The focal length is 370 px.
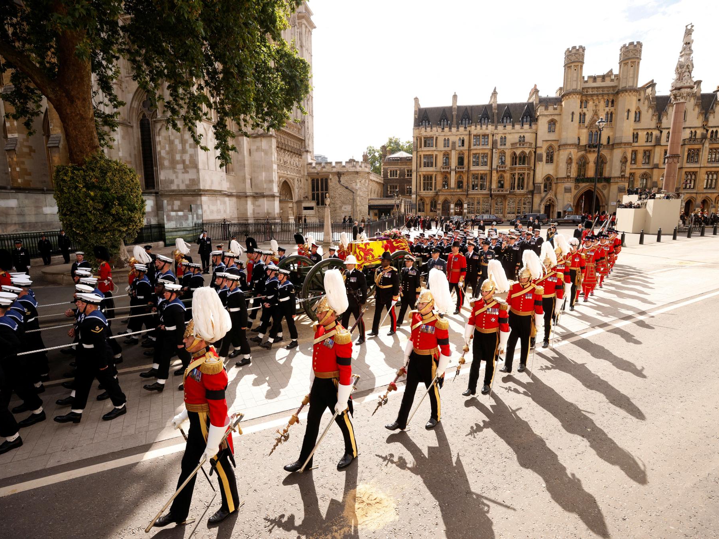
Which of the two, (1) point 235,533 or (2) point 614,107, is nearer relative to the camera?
(1) point 235,533

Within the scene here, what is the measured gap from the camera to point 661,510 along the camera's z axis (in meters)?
3.76

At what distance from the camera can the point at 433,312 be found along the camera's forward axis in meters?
4.95

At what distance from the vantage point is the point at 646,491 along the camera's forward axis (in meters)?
4.00

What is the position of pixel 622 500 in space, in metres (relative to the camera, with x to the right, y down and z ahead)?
(2.70, 2.37, 3.88)

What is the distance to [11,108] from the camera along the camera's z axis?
68.6 feet

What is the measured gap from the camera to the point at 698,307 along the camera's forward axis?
11065 mm

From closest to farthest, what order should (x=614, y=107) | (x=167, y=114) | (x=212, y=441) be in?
(x=212, y=441) → (x=167, y=114) → (x=614, y=107)

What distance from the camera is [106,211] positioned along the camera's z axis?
10378 millimetres

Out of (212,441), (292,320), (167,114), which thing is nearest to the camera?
(212,441)

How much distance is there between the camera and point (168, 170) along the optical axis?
22536mm

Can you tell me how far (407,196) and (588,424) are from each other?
191 feet

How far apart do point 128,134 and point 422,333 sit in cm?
2529

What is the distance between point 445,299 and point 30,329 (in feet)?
23.3

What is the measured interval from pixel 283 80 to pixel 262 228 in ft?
50.9

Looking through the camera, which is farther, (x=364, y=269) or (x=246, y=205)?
(x=246, y=205)

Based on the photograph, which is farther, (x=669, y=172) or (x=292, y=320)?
(x=669, y=172)

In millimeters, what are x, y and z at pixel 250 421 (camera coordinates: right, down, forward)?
(-1547, 2146, 5219)

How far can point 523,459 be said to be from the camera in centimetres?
450

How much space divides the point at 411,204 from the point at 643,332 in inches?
1989

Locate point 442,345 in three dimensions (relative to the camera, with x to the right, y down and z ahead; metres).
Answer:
(1.08, 0.99, 4.88)

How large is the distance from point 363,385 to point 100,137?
12798 millimetres

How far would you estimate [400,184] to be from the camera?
63459 millimetres
